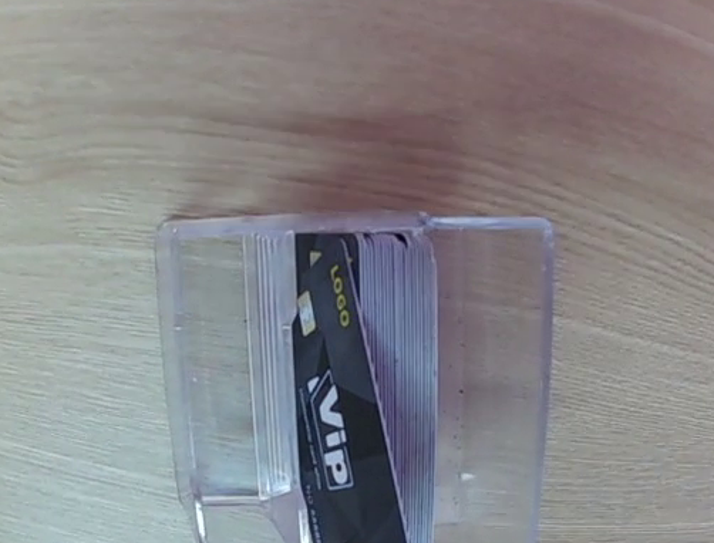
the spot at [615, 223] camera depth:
8.3 in.
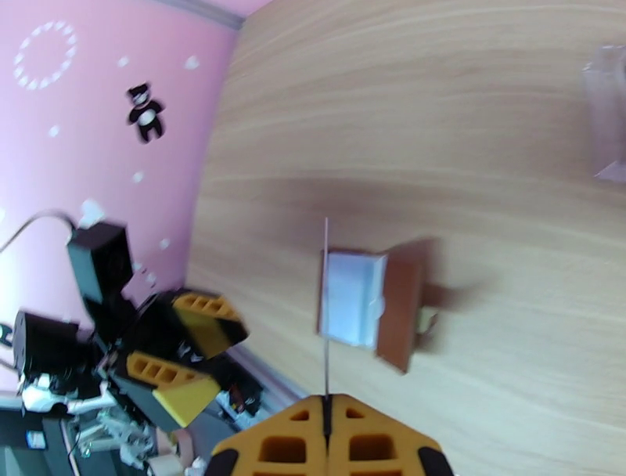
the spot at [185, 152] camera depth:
28.1 in.
